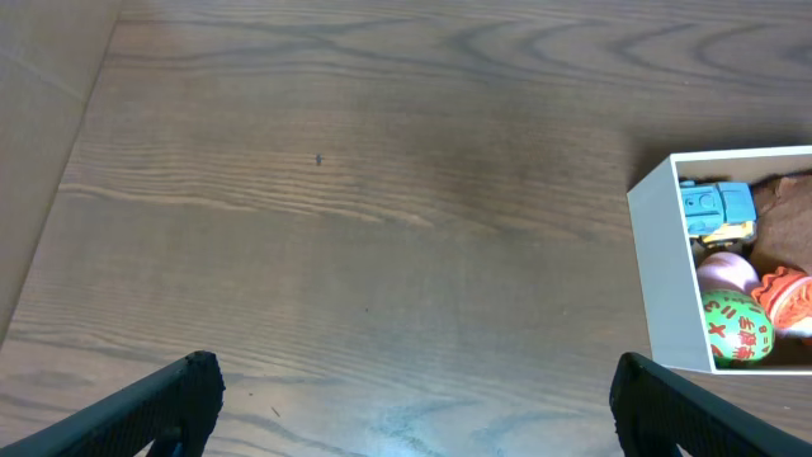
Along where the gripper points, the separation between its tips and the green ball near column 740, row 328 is 7 inches.
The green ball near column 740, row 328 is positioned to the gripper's right.
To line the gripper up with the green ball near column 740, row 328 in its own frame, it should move 10 inches right and 6 inches down.
